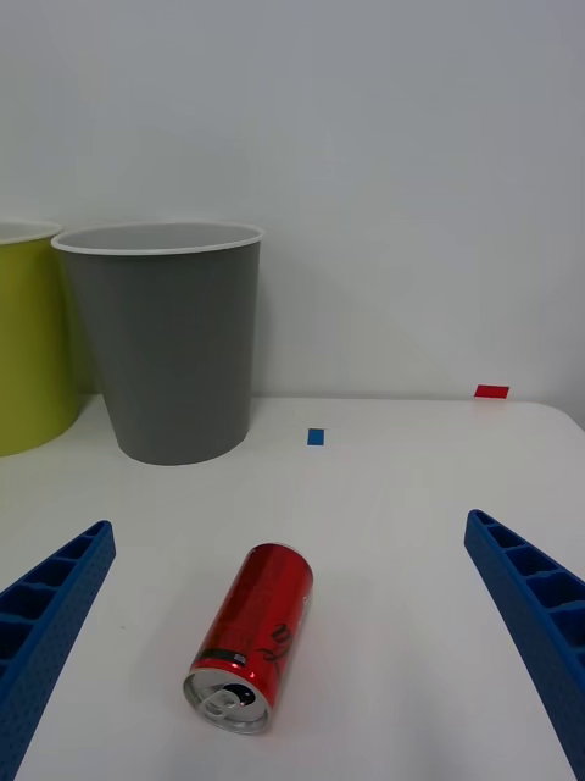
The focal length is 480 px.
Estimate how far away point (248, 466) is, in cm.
51.4
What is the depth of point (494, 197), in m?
0.543
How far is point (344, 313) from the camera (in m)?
0.613
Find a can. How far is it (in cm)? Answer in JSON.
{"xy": [255, 633], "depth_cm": 27.8}
